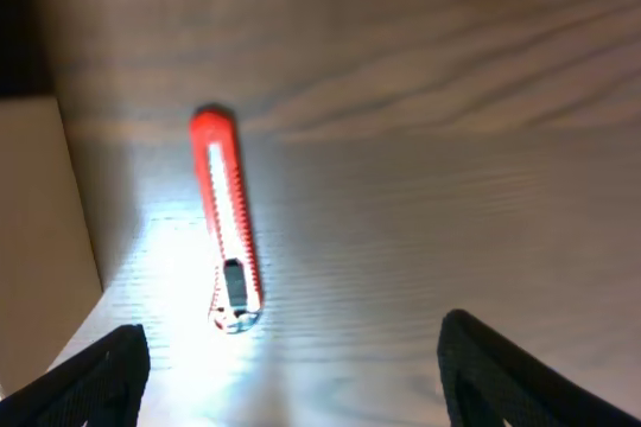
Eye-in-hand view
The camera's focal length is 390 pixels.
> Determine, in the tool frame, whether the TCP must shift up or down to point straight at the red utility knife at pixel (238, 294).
down
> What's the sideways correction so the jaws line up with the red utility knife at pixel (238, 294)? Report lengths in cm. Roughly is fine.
3 to the left
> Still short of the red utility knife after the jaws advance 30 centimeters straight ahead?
No.
